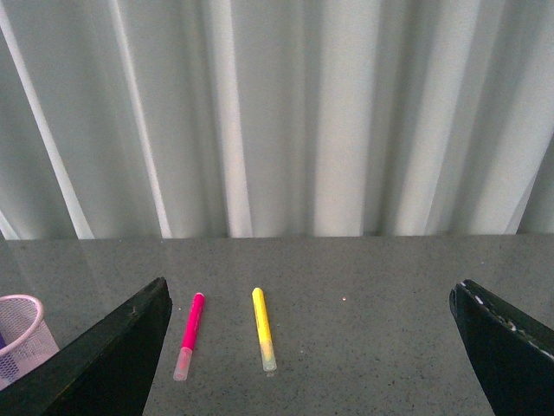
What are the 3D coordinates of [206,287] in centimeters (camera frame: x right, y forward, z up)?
(-11.1, 53.8, -11.7)

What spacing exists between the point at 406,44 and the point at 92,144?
0.539m

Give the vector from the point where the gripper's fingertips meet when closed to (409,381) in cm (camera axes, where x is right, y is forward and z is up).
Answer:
(14.1, 28.8, -17.0)

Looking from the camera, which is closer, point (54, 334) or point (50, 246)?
point (54, 334)

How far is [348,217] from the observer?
636 mm

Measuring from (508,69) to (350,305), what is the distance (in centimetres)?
44.5

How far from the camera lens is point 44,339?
37.0cm

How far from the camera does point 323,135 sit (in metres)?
0.567

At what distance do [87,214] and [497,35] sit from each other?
2.433 feet

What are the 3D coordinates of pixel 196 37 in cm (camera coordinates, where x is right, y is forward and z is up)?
(-12.2, 51.6, 26.3)

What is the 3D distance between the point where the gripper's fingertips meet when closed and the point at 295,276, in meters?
0.463

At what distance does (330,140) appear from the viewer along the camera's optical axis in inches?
22.28

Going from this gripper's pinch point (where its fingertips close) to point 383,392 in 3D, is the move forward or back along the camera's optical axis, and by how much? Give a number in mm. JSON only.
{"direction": "forward", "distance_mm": 278}

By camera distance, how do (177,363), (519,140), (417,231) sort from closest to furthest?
(177,363), (519,140), (417,231)

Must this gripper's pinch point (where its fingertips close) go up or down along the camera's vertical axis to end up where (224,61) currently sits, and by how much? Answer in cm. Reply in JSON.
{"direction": "up", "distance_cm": 24.0}

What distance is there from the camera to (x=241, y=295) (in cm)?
52.2

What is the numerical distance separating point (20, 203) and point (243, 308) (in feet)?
1.605

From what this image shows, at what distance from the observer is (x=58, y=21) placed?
49.1 cm

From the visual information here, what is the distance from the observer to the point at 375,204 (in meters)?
0.670

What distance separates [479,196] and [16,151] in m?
0.845

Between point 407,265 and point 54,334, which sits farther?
point 407,265

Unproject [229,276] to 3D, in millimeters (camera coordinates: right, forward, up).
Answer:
(-78, 563, -104)

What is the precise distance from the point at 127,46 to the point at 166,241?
0.337 m

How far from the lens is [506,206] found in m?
0.620

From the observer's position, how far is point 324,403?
370 millimetres

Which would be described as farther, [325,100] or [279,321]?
[325,100]

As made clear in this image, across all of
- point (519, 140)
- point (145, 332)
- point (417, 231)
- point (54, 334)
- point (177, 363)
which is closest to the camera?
point (145, 332)
